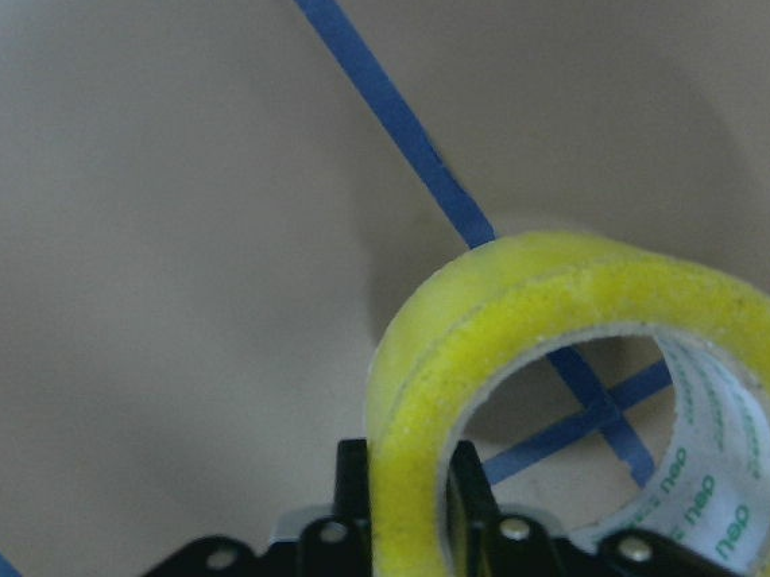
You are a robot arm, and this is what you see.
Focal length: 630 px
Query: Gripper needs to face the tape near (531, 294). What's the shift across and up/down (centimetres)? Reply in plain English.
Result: To face the tape near (531, 294) head-on, the hand should translate 2.2 centimeters right and 5.3 centimeters up.
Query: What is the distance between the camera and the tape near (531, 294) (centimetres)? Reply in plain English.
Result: In this image, the depth of the tape near (531, 294) is roughly 12.4 centimeters.
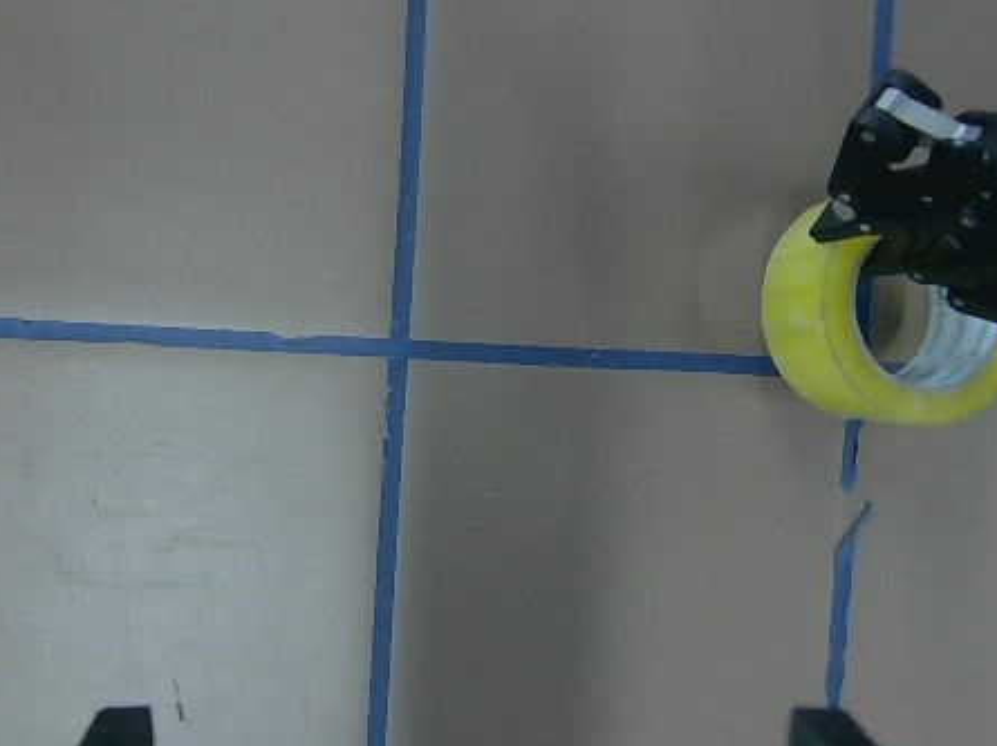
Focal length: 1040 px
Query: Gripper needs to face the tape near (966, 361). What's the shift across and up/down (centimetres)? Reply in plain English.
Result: To face the tape near (966, 361) head-on, the hand should translate 25.6 centimeters right and 2.0 centimeters up.
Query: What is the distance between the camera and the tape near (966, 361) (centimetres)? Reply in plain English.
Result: In this image, the depth of the tape near (966, 361) is roughly 48.2 centimeters.
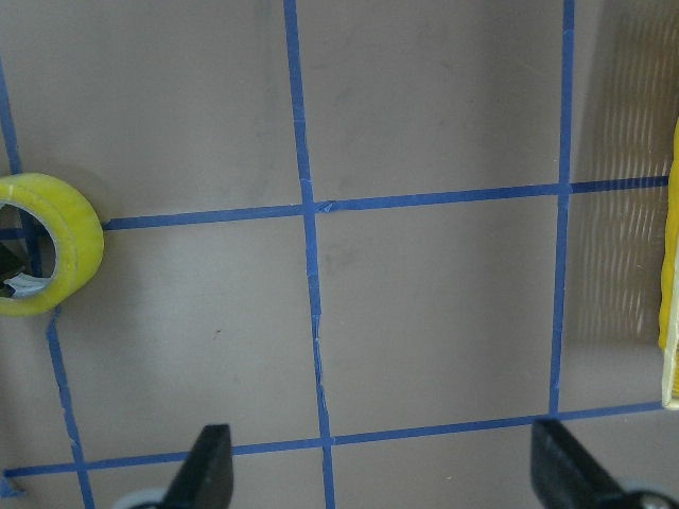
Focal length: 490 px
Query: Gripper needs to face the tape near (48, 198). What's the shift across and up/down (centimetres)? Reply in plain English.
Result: To face the tape near (48, 198) head-on, the hand should translate 23.9 centimeters left and 7.6 centimeters up.
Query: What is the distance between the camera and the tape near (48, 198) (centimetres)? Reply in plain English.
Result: In this image, the depth of the tape near (48, 198) is roughly 38.0 centimeters.
